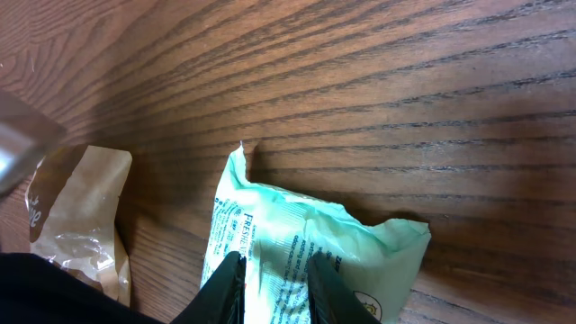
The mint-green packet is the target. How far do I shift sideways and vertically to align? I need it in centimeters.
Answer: 0.4cm to the left and 0.7cm up should do it.
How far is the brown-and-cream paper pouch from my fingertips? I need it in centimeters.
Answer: Close to 15.9cm.
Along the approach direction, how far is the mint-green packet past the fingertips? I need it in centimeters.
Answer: 1.3cm in the pointing direction.
